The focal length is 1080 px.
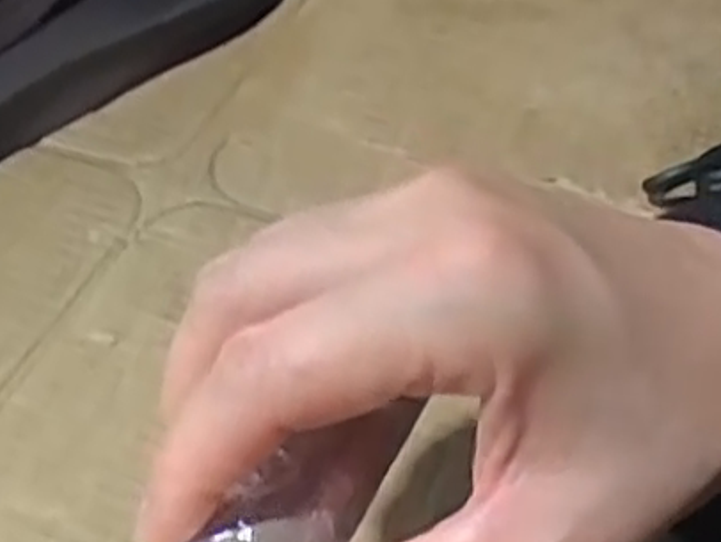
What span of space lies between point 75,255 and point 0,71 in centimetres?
8.7

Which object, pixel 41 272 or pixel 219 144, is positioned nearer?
pixel 41 272

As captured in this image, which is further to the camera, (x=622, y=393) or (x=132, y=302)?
(x=132, y=302)

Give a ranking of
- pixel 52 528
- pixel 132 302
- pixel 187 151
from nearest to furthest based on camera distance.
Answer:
pixel 52 528
pixel 132 302
pixel 187 151

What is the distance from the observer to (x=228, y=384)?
0.608 feet

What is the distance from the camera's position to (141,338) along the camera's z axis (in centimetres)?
36.1

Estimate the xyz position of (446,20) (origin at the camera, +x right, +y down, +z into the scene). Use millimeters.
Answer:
(39, -112, 477)

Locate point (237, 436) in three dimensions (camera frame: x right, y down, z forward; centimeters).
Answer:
(-2.1, 2.8, 18.6)

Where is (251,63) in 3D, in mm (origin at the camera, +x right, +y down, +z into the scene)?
(-46, -88, 454)

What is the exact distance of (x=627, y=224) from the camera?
22.5 cm

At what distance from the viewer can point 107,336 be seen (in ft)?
1.192

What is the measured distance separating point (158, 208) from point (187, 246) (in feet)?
0.075

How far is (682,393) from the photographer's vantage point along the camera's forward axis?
0.655 feet

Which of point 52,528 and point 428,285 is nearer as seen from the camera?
point 428,285

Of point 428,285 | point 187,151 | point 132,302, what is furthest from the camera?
point 187,151

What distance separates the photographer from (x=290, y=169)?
0.416 m

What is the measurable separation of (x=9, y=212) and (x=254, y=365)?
251 millimetres

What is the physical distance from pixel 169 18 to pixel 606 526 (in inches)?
12.68

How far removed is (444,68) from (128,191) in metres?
0.143

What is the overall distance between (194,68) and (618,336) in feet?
0.988

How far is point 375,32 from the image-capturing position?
46.4 cm

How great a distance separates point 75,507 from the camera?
12.68 inches

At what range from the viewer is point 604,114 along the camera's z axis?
1.409 feet
